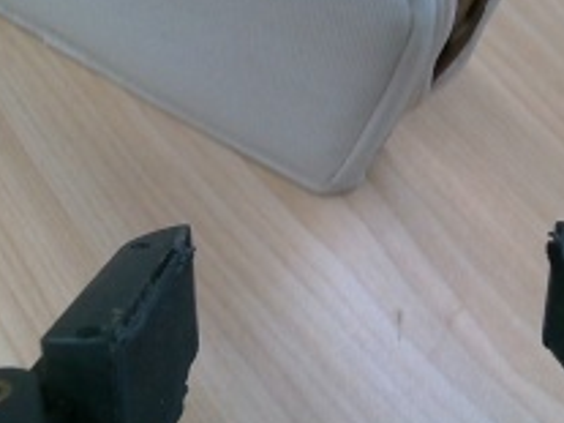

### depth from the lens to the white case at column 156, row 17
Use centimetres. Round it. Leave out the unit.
17

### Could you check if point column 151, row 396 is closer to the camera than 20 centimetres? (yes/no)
yes

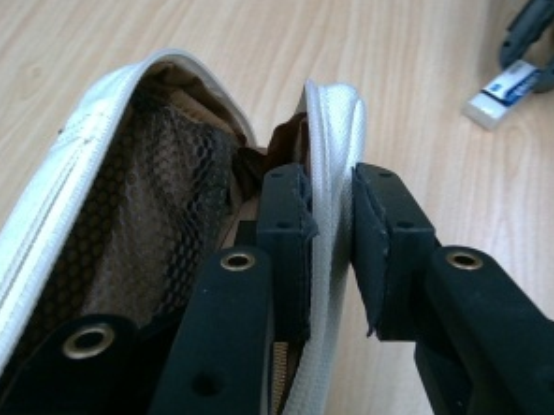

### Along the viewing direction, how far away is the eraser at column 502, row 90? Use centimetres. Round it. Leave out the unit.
21

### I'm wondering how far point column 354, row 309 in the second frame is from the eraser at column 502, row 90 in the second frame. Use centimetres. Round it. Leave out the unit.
14

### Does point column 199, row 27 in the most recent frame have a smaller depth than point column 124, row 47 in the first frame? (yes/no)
no

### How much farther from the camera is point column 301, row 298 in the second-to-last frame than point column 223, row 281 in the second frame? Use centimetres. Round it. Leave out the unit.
11

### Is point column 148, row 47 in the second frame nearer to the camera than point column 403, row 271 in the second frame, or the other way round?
point column 403, row 271 in the second frame

